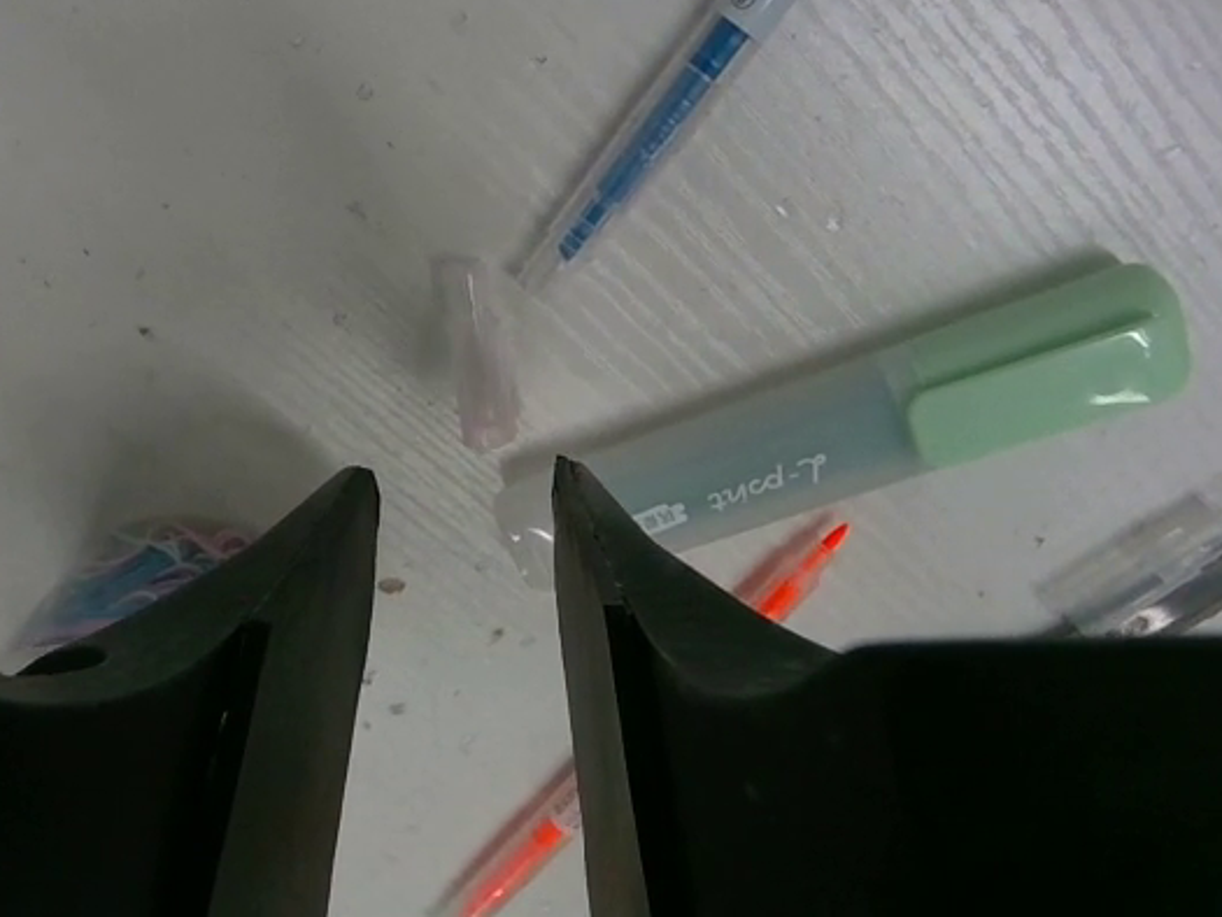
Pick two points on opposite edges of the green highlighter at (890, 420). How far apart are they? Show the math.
Real size ≈ 2.2 cm
Opposite edges: (867, 354), (909, 475)
Size in the image = √((909 − 867)² + (475 − 354)²) = 128 px
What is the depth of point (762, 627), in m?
0.081
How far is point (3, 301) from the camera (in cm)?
17.3
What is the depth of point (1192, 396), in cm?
15.9
